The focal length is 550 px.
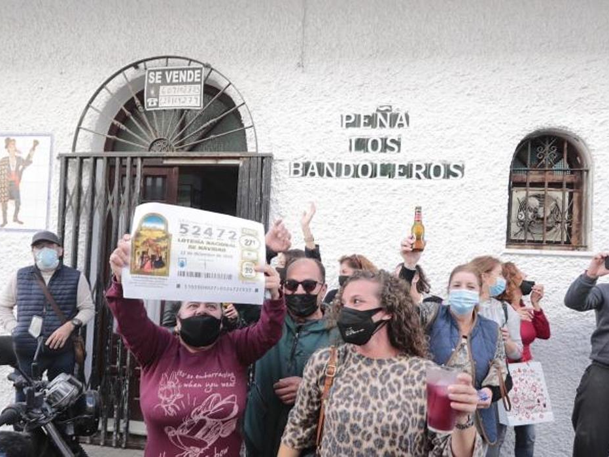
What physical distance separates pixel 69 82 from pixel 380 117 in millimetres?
2890

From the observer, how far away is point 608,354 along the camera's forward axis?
3663mm

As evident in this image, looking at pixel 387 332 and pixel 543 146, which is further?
pixel 543 146

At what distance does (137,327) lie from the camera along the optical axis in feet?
7.51

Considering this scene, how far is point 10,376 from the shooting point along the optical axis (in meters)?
2.59

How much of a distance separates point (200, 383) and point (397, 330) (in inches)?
34.0

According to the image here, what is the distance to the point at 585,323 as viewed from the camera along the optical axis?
4268 millimetres

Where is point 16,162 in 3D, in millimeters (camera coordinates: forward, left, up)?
(5146, 2700, 622)

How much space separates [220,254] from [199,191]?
318 centimetres

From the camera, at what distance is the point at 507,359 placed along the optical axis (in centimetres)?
360

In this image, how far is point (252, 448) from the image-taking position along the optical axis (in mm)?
2768

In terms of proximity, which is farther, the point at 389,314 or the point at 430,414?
the point at 389,314

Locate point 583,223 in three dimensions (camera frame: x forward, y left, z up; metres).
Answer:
(4.46, -2.27, 0.04)

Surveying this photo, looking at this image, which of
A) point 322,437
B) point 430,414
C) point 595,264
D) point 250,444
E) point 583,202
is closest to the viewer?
point 430,414

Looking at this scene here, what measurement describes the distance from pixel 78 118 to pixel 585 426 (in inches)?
190

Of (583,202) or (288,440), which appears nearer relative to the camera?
(288,440)

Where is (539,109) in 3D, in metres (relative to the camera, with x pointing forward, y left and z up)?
(4.39, -1.87, 0.95)

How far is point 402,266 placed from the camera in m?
3.62

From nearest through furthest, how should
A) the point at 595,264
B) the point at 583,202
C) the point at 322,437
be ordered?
the point at 322,437
the point at 595,264
the point at 583,202

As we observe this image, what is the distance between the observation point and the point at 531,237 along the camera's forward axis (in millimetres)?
4557

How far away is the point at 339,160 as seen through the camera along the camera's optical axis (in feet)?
15.1

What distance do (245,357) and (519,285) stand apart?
2430 millimetres

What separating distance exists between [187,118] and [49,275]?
1.86 m
